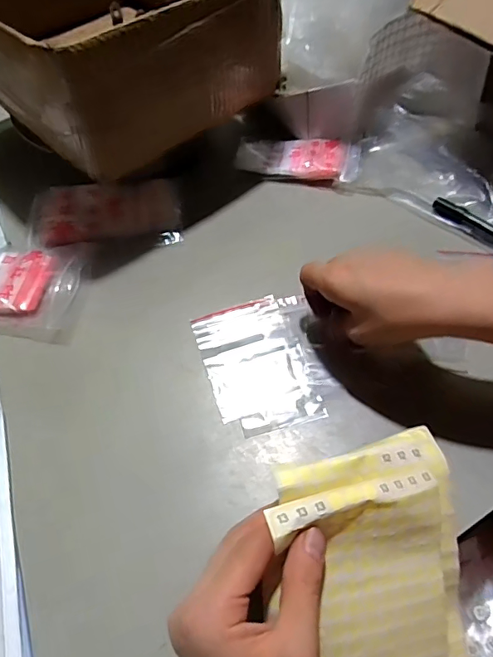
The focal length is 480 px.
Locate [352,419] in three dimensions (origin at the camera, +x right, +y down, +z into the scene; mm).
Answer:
(84, 72, 380)

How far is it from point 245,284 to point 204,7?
238 mm

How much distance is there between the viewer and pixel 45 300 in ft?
1.484

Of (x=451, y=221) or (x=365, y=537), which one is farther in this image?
(x=451, y=221)

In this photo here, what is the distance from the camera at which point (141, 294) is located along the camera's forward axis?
0.463 meters

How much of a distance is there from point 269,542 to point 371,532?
0.075m

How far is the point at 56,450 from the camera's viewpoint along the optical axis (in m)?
0.384

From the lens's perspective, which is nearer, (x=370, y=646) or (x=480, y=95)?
(x=370, y=646)

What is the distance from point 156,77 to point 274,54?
0.148 metres

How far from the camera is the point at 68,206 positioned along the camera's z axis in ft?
1.680

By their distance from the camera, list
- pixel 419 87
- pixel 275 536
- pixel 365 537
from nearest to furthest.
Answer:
pixel 275 536, pixel 365 537, pixel 419 87

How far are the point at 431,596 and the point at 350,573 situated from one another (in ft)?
0.196

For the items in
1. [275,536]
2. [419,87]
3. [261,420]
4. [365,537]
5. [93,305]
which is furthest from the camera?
[419,87]

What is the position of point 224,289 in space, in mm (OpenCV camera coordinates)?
(-21, -38, 466)

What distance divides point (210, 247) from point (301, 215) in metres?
0.105

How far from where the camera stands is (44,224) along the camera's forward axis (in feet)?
1.669

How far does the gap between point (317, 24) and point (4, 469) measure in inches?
20.23

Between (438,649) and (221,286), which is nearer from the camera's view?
(438,649)

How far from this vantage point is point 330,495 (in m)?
0.283

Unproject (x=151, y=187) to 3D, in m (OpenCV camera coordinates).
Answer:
(-0.108, -0.160, 0.540)

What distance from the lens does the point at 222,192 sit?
1.801ft

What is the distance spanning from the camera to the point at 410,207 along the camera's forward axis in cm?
50.7

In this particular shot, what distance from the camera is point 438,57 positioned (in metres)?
0.544
